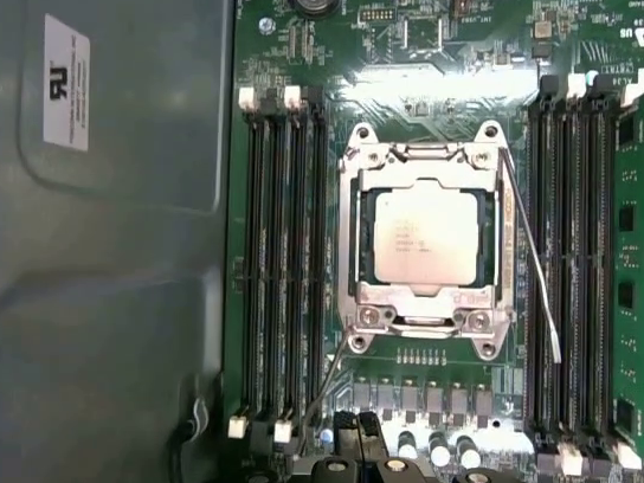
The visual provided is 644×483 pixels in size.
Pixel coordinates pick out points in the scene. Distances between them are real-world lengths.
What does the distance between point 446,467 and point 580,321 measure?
8.4cm

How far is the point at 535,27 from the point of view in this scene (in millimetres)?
201

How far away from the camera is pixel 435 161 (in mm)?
202

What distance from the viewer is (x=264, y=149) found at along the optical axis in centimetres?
21.6

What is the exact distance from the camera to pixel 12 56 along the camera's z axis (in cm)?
10.0

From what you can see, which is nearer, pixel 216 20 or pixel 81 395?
pixel 81 395

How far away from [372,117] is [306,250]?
0.067 meters

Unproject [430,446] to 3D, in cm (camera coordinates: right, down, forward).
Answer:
(4.7, 8.8, 20.2)

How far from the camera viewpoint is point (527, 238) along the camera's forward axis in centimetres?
19.8

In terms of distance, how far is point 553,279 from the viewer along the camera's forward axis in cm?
19.6

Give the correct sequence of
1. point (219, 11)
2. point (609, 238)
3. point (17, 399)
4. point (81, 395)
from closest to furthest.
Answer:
1. point (17, 399)
2. point (81, 395)
3. point (609, 238)
4. point (219, 11)

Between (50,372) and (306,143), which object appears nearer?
(50,372)

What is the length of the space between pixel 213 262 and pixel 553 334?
0.151 m

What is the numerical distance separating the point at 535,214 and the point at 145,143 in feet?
0.514

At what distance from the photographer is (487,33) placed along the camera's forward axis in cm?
20.5

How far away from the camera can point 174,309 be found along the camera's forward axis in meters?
0.185

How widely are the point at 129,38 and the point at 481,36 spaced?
147mm

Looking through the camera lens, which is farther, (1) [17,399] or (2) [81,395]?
(2) [81,395]

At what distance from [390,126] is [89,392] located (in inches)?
6.16

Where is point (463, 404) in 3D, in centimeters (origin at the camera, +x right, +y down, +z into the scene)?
(6.0, 6.9, 19.7)

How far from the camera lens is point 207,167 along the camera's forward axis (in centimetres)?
20.6

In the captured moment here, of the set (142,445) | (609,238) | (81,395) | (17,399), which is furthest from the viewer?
(609,238)

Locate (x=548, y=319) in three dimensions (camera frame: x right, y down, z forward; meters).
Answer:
(0.095, 0.033, 0.196)
